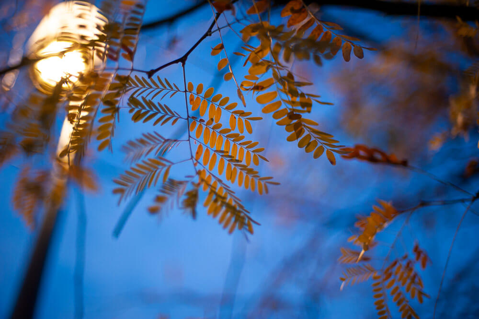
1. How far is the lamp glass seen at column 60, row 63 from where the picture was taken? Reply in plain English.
The lamp glass seen at column 60, row 63 lies at roughly 156.7 cm from the camera.
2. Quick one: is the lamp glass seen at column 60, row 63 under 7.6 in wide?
no
